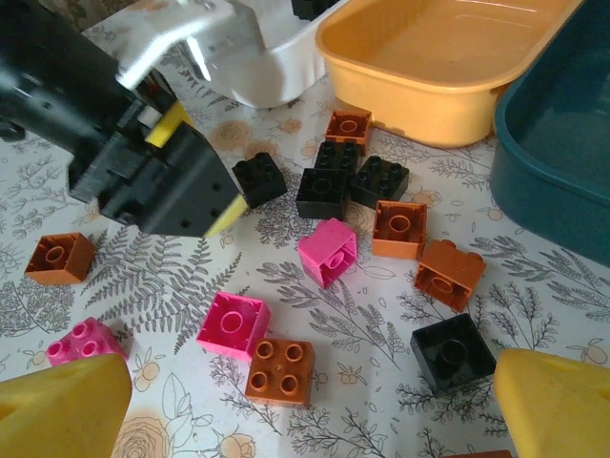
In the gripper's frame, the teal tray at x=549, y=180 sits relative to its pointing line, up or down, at 14 mm up.
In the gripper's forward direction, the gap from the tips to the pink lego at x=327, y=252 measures 123 mm.
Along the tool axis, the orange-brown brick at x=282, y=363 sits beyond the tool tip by 80 mm.
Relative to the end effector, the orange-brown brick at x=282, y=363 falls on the left.
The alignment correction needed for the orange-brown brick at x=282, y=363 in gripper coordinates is 14 mm left and 77 mm down.
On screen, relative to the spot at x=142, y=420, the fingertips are higher.
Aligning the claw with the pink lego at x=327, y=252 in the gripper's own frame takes 11 mm right and 33 mm down.
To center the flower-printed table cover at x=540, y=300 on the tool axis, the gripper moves 137 mm right and 58 mm down.
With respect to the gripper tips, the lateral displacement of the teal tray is 124 mm right.
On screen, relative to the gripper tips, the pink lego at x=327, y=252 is higher.
